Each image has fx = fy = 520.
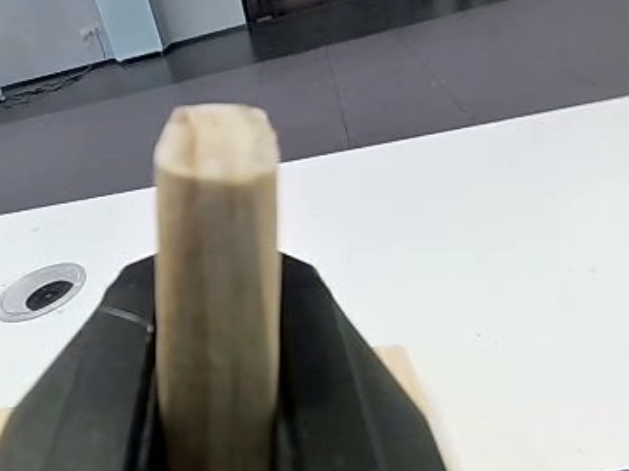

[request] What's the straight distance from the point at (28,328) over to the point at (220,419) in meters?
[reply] 0.240 m
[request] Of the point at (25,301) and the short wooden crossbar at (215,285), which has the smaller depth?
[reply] The short wooden crossbar at (215,285)
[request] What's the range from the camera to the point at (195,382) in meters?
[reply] 0.059 m
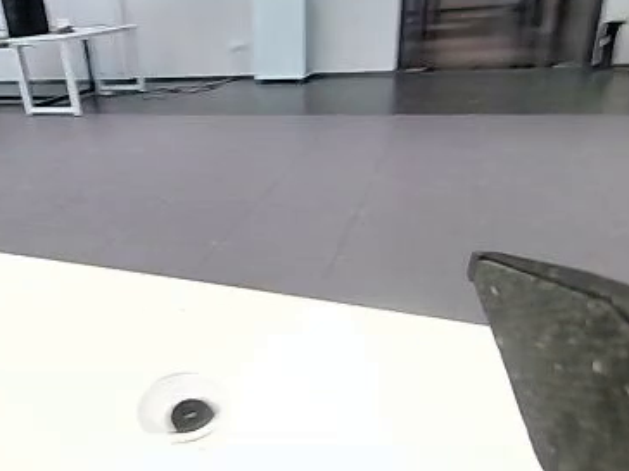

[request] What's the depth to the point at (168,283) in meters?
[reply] 0.427 m
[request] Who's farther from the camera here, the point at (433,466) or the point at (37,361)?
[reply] The point at (37,361)
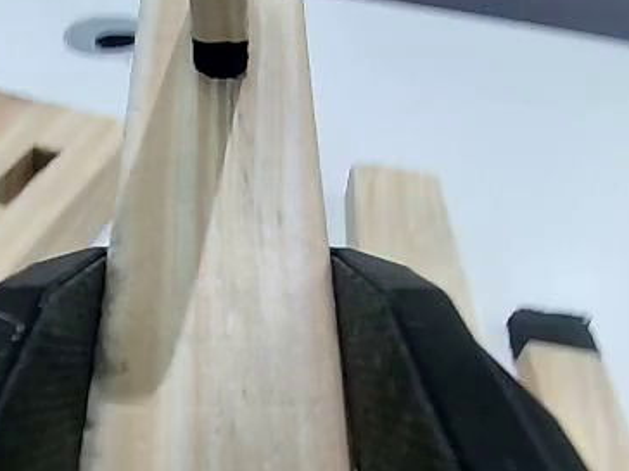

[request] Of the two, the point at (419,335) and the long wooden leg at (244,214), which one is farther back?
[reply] The long wooden leg at (244,214)
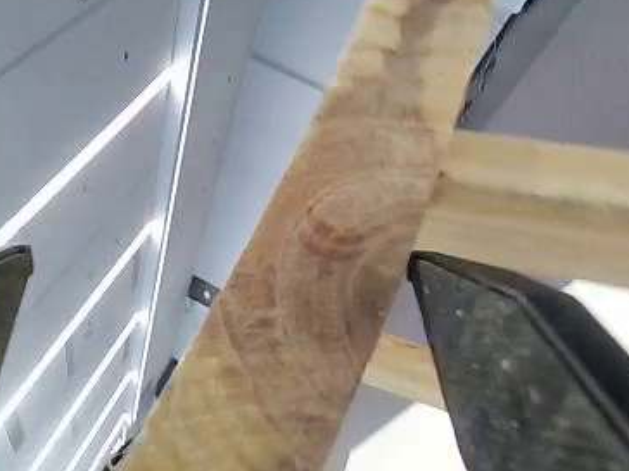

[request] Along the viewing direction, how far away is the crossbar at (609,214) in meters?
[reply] 0.133 m
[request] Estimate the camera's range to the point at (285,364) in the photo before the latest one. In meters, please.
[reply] 0.088 m
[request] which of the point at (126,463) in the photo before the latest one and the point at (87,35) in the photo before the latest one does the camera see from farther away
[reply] The point at (87,35) in the photo before the latest one
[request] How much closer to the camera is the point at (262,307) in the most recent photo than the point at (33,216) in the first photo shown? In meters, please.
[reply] 0.287 m
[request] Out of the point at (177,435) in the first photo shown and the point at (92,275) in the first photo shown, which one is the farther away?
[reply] The point at (92,275) in the first photo shown
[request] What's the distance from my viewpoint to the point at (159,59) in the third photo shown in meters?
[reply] 0.118 m
